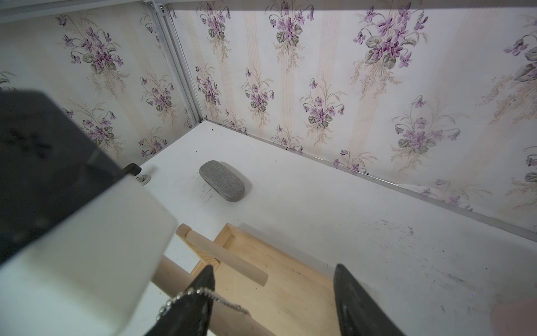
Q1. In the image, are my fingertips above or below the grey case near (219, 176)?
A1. below

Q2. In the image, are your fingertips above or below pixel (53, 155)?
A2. below

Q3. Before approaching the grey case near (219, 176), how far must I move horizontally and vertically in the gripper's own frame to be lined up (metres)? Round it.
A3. left by 0.14 m and down by 0.16 m

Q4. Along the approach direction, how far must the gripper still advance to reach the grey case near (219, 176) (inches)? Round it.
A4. 15 in

